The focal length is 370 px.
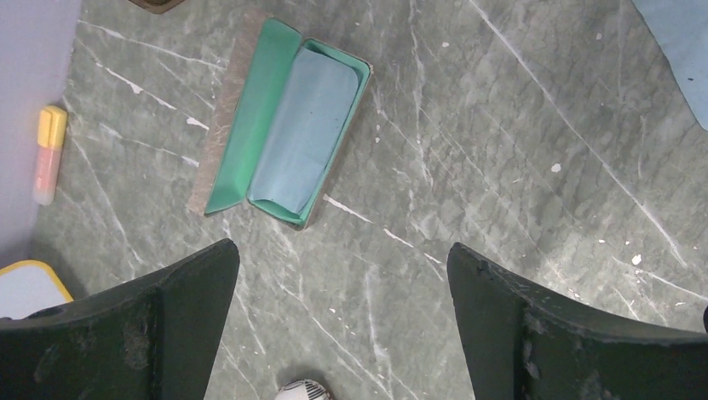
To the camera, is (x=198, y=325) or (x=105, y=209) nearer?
(x=198, y=325)

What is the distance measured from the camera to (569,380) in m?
0.06

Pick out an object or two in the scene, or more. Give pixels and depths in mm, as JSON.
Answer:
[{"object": "open case", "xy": [286, 134], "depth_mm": 328}]

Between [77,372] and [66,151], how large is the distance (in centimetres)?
46.9

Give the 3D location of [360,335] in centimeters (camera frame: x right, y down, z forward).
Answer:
(0.7, 13.5, 36.4)

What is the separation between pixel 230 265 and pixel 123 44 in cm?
35.5

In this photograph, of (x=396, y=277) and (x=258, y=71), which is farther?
(x=396, y=277)

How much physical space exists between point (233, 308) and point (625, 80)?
0.41m

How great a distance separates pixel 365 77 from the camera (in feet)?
0.99

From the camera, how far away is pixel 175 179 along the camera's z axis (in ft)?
1.28

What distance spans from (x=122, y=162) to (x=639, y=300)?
513mm

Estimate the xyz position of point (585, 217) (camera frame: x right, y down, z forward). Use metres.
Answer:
(0.184, 0.014, 0.288)

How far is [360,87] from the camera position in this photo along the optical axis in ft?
1.01

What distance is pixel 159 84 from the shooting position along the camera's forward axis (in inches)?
14.69

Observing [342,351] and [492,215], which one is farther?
[342,351]

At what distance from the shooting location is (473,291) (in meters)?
0.12

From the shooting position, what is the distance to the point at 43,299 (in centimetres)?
42.6

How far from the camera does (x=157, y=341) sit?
89 mm
